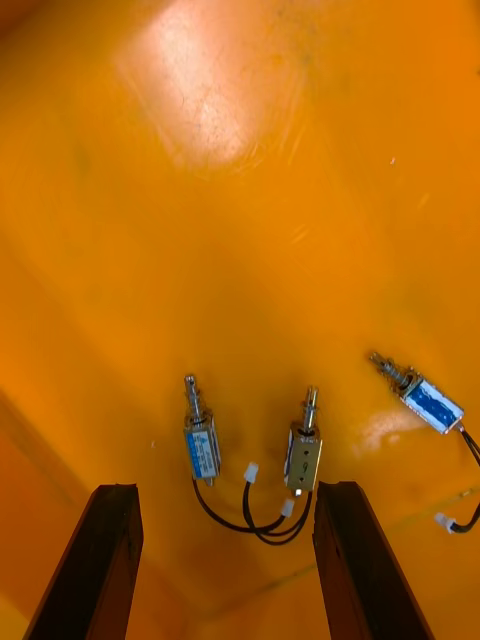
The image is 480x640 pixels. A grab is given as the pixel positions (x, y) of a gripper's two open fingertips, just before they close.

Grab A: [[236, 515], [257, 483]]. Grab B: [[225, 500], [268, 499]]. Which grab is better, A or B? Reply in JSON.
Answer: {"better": "B", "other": "slips"}

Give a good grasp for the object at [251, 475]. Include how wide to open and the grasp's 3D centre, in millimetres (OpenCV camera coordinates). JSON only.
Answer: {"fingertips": [[221, 507], [271, 491]], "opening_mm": 29, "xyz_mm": [8, 102, 210]}

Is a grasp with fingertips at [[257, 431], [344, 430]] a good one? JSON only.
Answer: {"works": true}

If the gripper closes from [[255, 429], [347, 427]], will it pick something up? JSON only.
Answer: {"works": true}

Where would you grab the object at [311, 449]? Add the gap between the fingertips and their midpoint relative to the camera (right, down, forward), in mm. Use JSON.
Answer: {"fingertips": [[266, 427], [337, 431]], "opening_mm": 37, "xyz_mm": [36, 60, 198]}

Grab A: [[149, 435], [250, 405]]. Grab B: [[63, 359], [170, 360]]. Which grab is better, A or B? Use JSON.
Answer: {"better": "A", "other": "misses"}

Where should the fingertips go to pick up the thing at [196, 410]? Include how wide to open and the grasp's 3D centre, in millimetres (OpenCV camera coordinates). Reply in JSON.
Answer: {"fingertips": [[163, 425], [236, 414]], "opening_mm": 37, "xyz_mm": [-15, 55, 196]}

